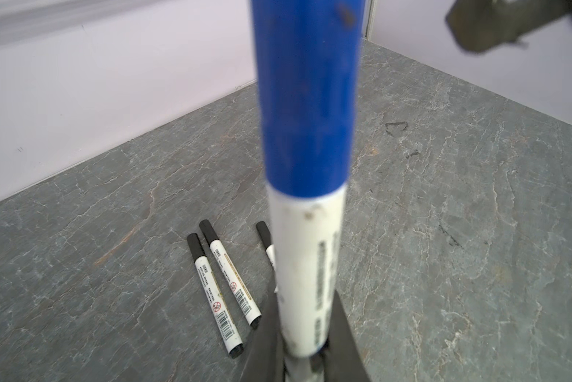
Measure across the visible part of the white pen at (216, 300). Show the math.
Real span ≈ 13.7 cm
Edge pixels: (190, 233), (238, 355)
Span in the image = sqrt((238 - 190)^2 + (355 - 233)^2) = 131 px
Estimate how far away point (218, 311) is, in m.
0.25
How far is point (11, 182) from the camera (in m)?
0.38
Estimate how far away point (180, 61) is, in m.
0.45
